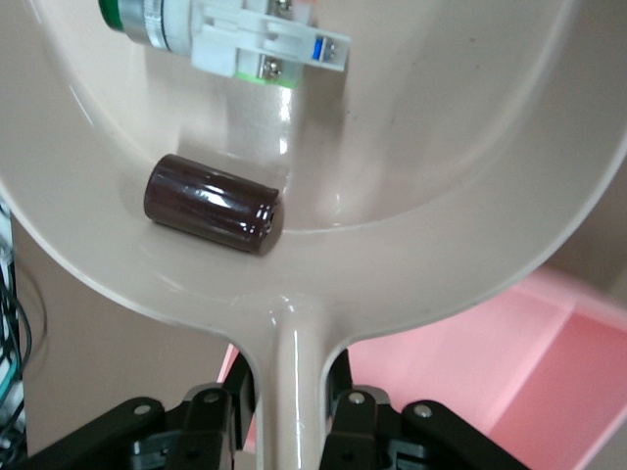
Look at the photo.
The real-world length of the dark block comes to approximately six centimetres.
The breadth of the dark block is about three centimetres.
